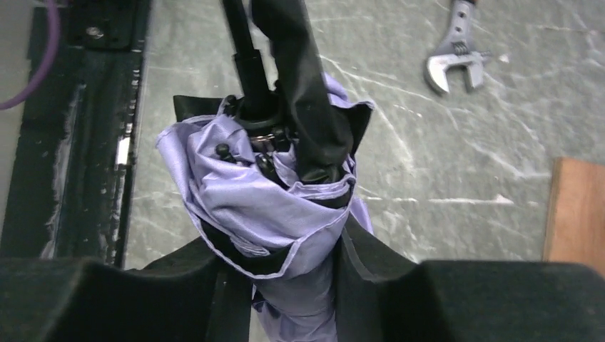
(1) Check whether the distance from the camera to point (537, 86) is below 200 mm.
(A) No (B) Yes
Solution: A
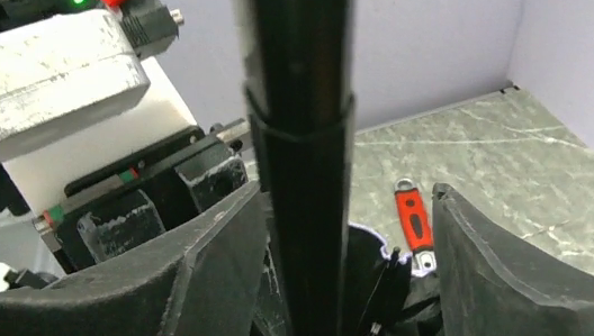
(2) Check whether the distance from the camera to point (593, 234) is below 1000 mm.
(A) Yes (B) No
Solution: A
